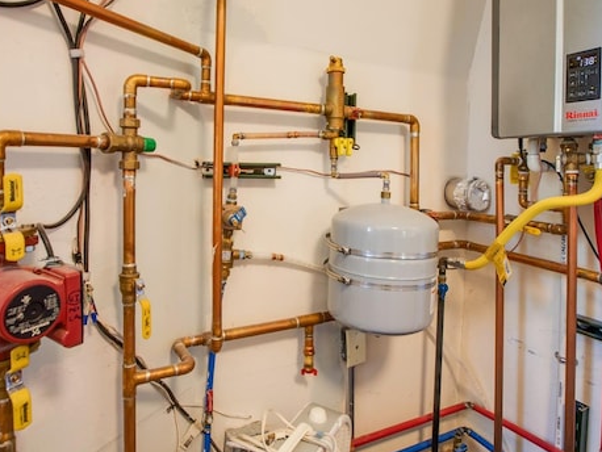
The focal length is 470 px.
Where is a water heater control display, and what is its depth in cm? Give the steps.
Pixel: (582, 76)
Edges: (578, 101), (588, 50)
Span in the image = sqrt((588 - 578)^2 + (101 - 50)^2) = 52 px
Physical span ≈ 11.4 cm
Depth = focal length * physical span / span in the image = 470 * 11.4 / 52 = 103.0 cm
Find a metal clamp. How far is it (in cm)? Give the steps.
Pixel: (376, 254)
Edges: (326, 245), (435, 256)
Span in the image = sqrt((435 - 326)^2 + (256 - 245)^2) = 110 px
Physical span ≈ 26.5 cm
Depth = focal length * physical span / span in the image = 470 * 26.5 / 110 = 113.2 cm
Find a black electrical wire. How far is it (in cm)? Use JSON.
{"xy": [80, 128], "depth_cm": 93.3}
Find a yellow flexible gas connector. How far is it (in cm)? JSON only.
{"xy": [535, 212], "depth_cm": 109.0}
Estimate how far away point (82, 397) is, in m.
0.957
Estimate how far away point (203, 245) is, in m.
1.169
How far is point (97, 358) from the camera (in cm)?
98.1
